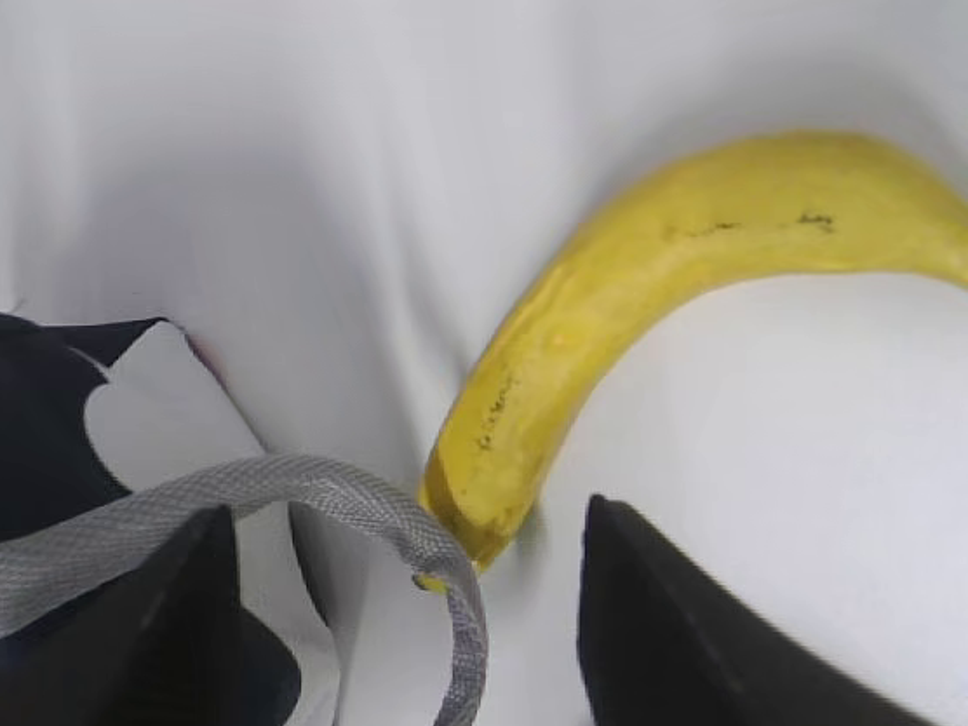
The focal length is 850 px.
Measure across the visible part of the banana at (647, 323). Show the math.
Actual size: about 15.3 cm
Edges: (434, 449), (920, 164)
Apparent size = sqrt((920 - 434)^2 + (449 - 164)^2) = 563 px
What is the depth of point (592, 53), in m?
0.264
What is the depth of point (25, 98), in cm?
42.6
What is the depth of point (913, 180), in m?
0.200
